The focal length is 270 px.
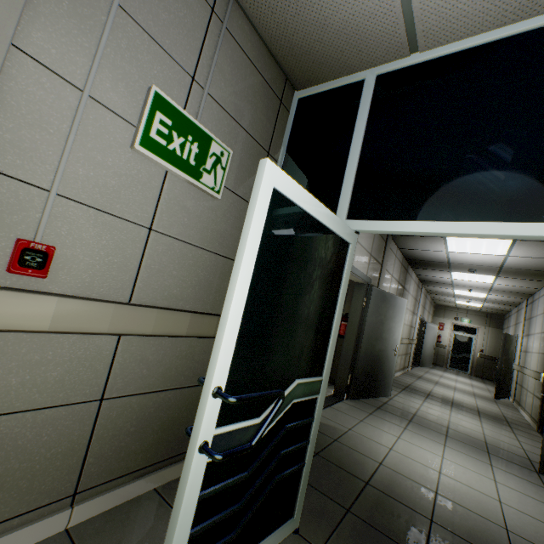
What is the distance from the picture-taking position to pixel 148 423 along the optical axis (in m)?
1.73

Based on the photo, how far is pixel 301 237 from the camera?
4.83 feet

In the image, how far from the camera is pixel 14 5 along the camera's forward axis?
1.02m

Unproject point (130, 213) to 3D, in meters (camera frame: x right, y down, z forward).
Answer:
(-0.77, -0.32, 1.48)

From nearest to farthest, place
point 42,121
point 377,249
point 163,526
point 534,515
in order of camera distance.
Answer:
point 42,121
point 163,526
point 534,515
point 377,249

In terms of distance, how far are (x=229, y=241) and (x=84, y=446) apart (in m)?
1.48

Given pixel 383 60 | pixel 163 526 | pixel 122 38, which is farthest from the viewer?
pixel 383 60

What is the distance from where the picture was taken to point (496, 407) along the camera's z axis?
7180 millimetres

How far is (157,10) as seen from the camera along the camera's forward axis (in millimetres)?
1463

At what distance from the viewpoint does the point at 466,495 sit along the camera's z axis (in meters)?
2.60

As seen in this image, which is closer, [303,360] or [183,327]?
[303,360]

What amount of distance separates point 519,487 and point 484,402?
5608 millimetres

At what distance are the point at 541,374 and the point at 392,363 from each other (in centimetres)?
338

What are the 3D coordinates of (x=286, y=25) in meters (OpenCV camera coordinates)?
(0.11, -1.75, 1.93)

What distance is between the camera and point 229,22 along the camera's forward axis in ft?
6.04

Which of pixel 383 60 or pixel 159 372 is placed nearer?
pixel 159 372

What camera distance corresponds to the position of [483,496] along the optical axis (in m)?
2.64

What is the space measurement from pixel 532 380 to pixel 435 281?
362cm

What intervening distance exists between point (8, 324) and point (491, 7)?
2932 millimetres

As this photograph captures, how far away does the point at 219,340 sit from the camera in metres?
1.12

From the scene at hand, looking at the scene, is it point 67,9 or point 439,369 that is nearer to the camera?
point 67,9

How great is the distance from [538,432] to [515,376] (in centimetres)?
368

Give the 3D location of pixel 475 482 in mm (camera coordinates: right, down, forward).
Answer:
(2165, 2237, 2893)
